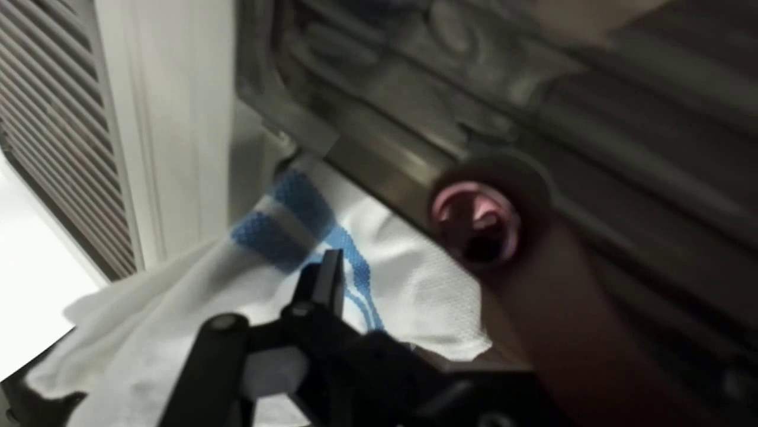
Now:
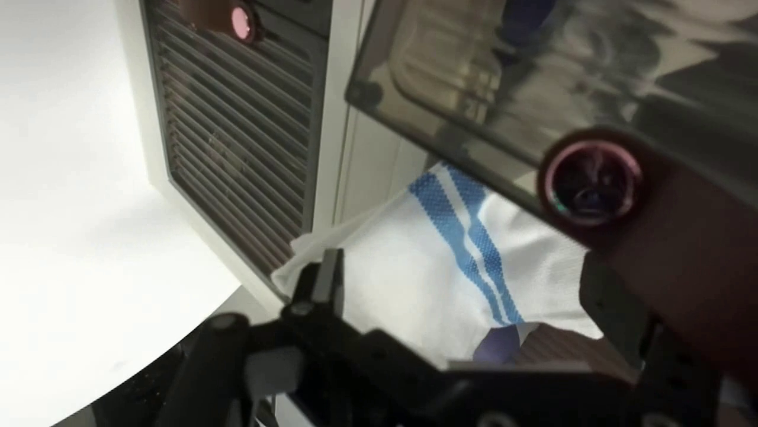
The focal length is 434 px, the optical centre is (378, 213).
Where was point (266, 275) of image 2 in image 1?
[112, 284]
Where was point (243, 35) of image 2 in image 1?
out of view
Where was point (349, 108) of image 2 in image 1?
[136, 93]
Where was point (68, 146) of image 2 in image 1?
out of view
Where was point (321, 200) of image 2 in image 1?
[137, 209]
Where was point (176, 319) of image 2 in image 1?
[55, 308]
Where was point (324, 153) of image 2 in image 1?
[126, 150]
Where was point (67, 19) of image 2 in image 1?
out of view
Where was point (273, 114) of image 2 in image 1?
[68, 88]
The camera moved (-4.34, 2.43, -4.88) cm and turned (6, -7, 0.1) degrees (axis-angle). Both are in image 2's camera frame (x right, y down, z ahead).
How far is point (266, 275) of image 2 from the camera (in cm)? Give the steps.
Match in image 1: (112, 284)
Lens distortion: small
Corrected for the turn = (112, 284) rotated by (-6, 7, -0.1) degrees = (175, 326)
Shift in x = 175 − 266 = -91 px
Pixels from centre = 175 − 378 = -203 px
Depth = (focal length × move right − pixels from centre × move ahead) ÷ shift = (434 × (-4.34) − (-203) × (-4.88)) ÷ (-91) = (-1883.56 − 990.64) ÷ (-91) = -2874.2 ÷ (-91) = 31.6 cm
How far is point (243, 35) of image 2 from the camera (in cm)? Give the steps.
Match in image 1: out of view, so can't triangulate
Estimated depth ≈ 22.4 cm
